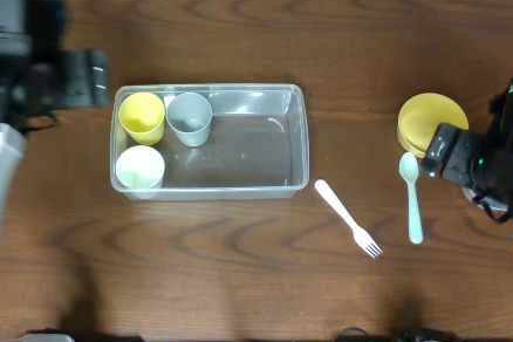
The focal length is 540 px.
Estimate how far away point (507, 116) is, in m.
0.553
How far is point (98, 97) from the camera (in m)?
0.635
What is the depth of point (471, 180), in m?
0.643
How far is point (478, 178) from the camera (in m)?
0.613
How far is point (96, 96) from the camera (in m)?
0.635
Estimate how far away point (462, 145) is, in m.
0.644
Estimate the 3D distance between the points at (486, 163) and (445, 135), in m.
0.083
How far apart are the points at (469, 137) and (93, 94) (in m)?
0.450
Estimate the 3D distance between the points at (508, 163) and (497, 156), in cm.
8.4
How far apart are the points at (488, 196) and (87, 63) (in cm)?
50.0
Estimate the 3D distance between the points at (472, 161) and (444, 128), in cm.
5.4
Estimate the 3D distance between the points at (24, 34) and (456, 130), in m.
0.514
